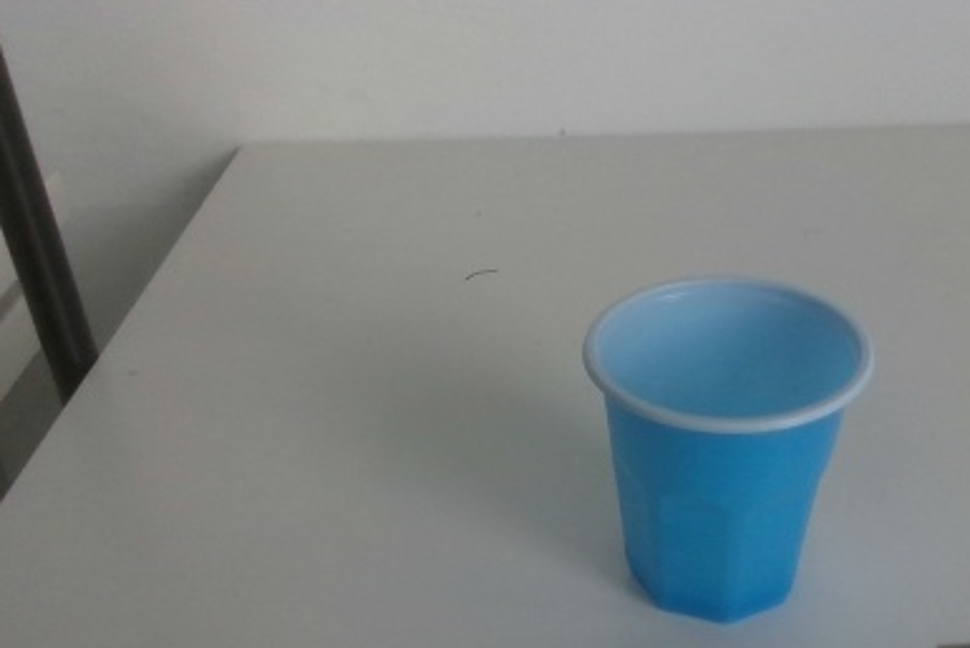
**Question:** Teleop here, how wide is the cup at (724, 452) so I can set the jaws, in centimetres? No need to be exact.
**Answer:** ~6 cm.

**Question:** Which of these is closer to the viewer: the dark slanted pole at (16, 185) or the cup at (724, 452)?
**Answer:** The cup.

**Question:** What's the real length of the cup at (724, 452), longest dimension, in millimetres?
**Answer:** ~94 mm.

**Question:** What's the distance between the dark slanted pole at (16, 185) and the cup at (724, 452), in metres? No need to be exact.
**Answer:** ~0.30 m.

